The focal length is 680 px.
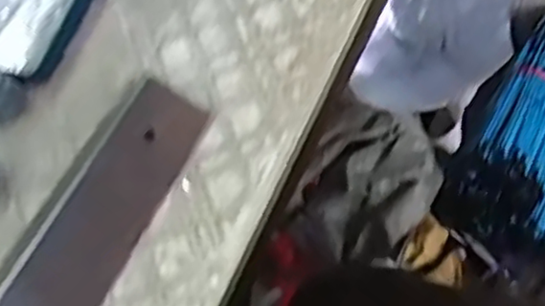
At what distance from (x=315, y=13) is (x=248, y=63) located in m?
0.043

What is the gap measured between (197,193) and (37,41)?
0.122 m

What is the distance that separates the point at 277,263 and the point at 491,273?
318 millimetres

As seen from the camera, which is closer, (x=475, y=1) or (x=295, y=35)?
(x=295, y=35)

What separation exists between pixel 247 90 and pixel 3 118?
0.118 m

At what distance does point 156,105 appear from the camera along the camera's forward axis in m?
0.316

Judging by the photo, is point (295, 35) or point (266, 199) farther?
point (295, 35)

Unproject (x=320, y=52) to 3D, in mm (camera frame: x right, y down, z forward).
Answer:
(24, -50, 335)

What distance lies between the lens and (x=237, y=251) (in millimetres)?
301

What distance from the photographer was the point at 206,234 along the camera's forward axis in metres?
0.306

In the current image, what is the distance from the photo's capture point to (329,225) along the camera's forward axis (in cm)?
98.9

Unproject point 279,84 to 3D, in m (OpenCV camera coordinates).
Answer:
(0.003, -0.033, 0.331)

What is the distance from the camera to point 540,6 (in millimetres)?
1033

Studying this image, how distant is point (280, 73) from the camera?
0.334 metres

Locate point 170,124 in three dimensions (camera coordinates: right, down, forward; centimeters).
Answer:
(-4.6, -1.3, 31.9)

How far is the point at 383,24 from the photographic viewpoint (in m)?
1.114

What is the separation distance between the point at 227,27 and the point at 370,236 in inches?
24.05

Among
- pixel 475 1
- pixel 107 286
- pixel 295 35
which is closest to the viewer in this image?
pixel 107 286

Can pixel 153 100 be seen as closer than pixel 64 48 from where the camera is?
Yes

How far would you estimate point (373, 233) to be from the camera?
918 mm

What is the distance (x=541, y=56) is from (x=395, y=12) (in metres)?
0.261

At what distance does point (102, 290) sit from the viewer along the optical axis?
304mm

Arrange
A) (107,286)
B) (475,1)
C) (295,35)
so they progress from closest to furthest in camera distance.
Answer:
1. (107,286)
2. (295,35)
3. (475,1)
